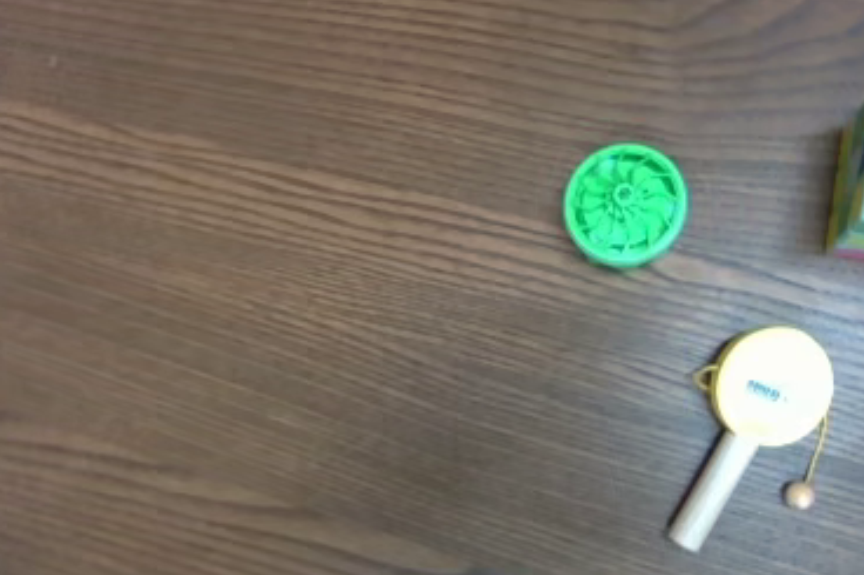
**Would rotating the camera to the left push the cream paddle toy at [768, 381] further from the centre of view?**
yes

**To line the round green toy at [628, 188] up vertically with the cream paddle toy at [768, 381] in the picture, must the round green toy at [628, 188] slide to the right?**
yes

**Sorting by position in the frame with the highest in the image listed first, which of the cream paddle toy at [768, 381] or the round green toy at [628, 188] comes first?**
the round green toy

